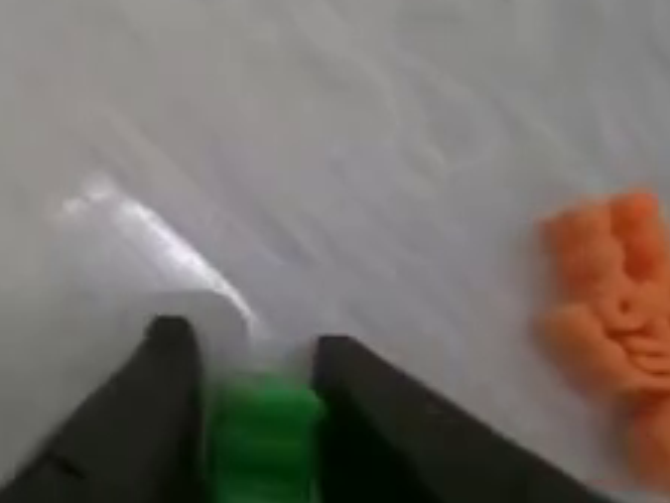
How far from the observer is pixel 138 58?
0.379 ft

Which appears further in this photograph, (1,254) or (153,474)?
(1,254)

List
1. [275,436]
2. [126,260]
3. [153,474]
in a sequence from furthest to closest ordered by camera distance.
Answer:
[126,260], [275,436], [153,474]

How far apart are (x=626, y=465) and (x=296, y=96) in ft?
0.19

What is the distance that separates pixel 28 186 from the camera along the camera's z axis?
110mm

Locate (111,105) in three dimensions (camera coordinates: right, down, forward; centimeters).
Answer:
(-2.7, -1.8, 11.4)

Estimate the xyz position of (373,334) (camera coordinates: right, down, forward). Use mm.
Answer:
(4, 10, 118)

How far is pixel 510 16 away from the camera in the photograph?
0.13 m

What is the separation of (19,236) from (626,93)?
0.08 metres

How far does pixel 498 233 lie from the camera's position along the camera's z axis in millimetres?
123

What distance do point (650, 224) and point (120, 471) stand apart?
0.07 metres

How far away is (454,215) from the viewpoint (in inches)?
4.80

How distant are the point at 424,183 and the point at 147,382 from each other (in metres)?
0.05

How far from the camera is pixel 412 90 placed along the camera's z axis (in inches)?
4.85

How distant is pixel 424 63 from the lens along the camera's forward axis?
0.407 ft

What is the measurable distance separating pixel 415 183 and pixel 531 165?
0.01 m

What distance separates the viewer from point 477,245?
0.401 ft

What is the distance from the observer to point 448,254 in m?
0.12

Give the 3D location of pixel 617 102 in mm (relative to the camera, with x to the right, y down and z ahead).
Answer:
(35, -19, 129)

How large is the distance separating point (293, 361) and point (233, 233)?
17mm

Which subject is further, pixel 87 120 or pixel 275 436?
pixel 87 120

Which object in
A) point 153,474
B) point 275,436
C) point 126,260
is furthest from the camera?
point 126,260
